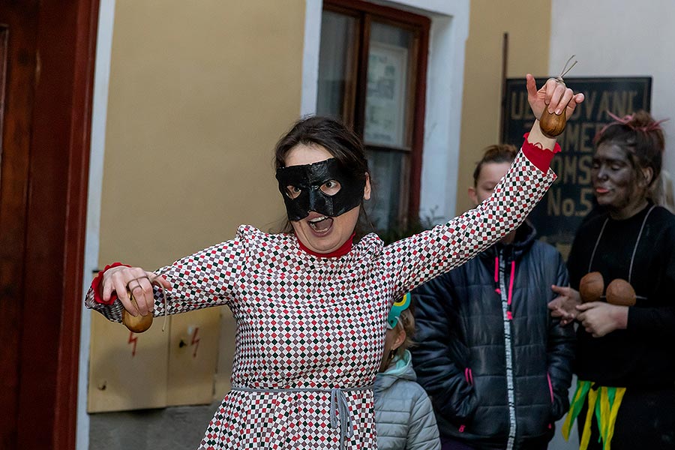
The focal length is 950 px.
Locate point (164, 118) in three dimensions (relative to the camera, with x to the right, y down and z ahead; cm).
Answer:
(-81, -50, 445)

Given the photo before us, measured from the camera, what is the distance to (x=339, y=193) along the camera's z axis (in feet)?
8.49

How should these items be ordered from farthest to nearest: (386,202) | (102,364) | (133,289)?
(386,202), (102,364), (133,289)

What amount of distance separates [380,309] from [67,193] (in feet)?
7.03

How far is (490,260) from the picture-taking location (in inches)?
144

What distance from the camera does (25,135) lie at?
4254 millimetres

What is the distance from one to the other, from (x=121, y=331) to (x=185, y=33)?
1433mm

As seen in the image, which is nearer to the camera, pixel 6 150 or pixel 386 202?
pixel 6 150

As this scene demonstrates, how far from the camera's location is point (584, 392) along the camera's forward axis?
4004 mm

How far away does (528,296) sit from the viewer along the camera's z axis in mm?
3664

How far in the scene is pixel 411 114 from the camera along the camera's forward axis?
5.82 metres

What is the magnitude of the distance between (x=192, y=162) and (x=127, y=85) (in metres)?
0.49

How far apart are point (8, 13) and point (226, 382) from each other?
6.59ft

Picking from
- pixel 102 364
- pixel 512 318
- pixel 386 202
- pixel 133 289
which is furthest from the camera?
pixel 386 202

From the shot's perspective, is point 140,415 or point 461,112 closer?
point 140,415

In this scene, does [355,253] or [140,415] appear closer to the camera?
[355,253]

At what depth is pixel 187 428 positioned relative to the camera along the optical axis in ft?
15.1

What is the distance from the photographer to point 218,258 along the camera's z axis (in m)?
2.44

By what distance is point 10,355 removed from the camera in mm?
4230

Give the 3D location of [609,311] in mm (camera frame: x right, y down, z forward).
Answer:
(1070, 341, 3740)

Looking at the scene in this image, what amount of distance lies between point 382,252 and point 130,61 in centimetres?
215

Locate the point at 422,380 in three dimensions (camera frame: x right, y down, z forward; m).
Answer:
(0.32, 0.58, 3.55)

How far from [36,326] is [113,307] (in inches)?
81.5
